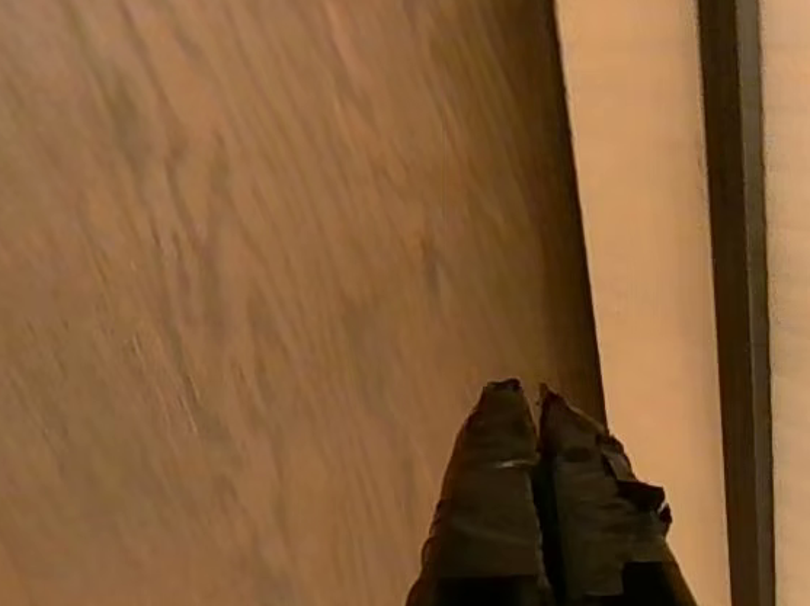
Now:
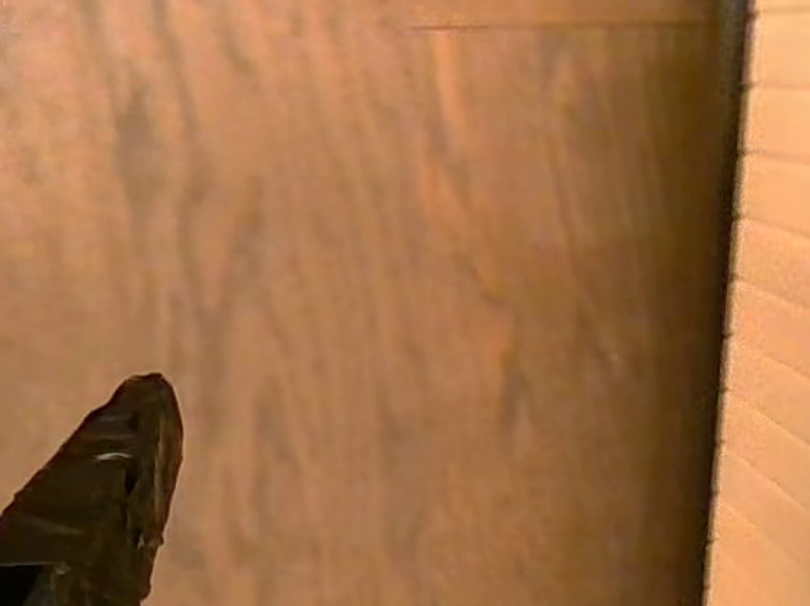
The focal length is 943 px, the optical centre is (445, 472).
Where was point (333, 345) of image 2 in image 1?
[295, 250]
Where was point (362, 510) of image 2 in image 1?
[339, 375]
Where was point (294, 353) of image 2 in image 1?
[268, 261]
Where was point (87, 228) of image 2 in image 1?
[102, 192]
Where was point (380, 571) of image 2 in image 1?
[361, 421]
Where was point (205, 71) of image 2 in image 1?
[167, 59]
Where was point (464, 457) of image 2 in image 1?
[406, 319]
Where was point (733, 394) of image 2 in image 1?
[588, 217]
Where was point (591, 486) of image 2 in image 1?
[503, 326]
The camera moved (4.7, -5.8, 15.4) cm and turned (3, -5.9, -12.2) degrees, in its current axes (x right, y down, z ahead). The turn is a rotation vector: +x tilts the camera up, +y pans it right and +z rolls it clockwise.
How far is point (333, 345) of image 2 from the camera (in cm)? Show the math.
Same point in image 1: (295, 250)
Lens distortion: small
With the camera's turn undone = (295, 250) rotated by (-3, 5.9, 12.2) degrees = (438, 287)
Disparity in x = 438 - 333 = 105 px
Pixels from centre = 438 - 445 = -7 px
Depth = (focal length * move right - pixels from centre * move ahead) / disparity = (943 * 4.7 - (-7) * 15.4) / 105 = (4432.1 - (-107.8)) / 105 = 4539.9 / 105 = 43.2 cm
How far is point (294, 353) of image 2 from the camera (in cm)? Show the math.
Same point in image 1: (268, 261)
Lens distortion: small
With the camera's turn undone = (268, 261) rotated by (-3, 5.9, 12.2) degrees = (410, 292)
Disparity in x = 410 - 294 = 116 px
Pixels from centre = 410 - 445 = -35 px
Depth = (focal length * move right - pixels from centre * move ahead) / disparity = (943 * 4.7 - (-35) * 15.4) / 116 = (4432.1 - (-539)) / 116 = 4971.1 / 116 = 42.9 cm
